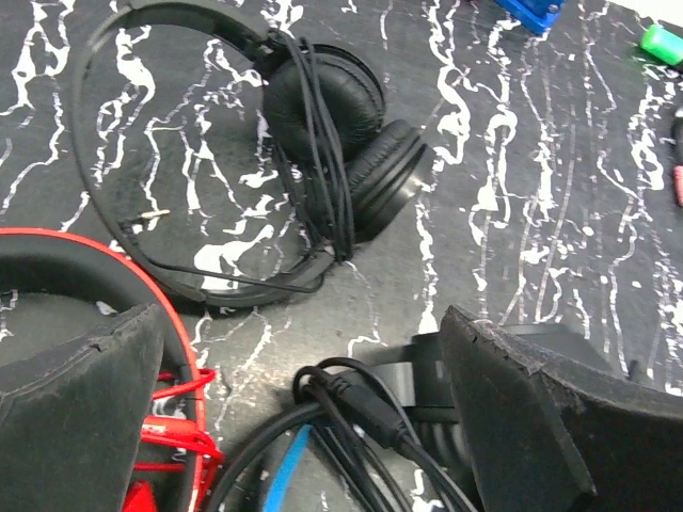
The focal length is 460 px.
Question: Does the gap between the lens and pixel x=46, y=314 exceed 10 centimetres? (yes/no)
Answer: Yes.

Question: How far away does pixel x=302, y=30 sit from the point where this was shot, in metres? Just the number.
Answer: 0.332

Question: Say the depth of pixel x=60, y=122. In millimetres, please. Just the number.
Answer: 256

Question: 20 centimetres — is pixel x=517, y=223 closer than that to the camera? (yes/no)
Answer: No.

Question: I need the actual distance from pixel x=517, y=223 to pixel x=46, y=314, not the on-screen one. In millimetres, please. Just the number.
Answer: 291

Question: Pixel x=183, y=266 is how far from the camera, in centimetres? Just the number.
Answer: 24.8

